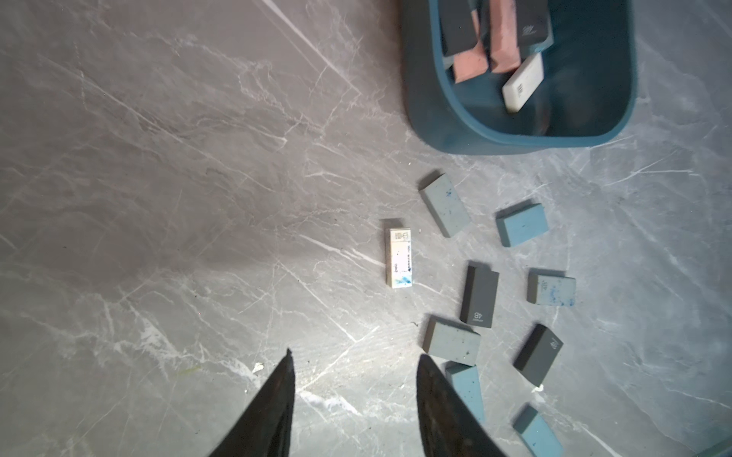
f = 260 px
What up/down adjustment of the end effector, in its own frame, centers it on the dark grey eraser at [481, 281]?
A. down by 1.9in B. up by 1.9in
A
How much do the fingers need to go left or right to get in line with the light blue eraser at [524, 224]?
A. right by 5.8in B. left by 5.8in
A
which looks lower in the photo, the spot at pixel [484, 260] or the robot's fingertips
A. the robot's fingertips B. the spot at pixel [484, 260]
A
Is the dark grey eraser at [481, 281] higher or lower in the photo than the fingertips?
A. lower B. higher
B
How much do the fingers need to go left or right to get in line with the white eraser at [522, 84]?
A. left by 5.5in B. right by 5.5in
B
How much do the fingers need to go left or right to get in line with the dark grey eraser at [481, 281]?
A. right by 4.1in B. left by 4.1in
A
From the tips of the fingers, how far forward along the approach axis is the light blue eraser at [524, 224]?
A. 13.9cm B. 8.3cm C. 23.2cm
A
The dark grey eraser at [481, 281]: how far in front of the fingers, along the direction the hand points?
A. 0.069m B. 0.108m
B
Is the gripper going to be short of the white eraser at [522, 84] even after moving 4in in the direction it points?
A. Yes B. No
A
